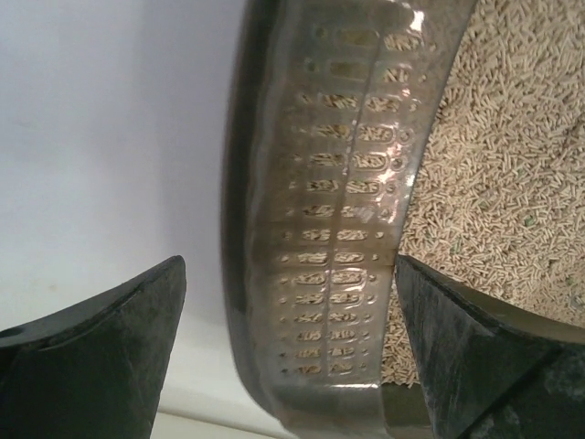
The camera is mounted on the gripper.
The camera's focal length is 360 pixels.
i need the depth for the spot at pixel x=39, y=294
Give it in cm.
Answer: about 22.6 centimeters
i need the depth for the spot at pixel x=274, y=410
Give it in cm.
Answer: about 17.3 centimeters
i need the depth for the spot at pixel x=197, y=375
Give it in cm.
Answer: about 26.1 centimeters
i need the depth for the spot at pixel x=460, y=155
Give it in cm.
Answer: about 18.4 centimeters
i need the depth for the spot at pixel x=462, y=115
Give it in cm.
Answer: about 17.6 centimeters
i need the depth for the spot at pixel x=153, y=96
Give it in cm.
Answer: about 18.2 centimeters
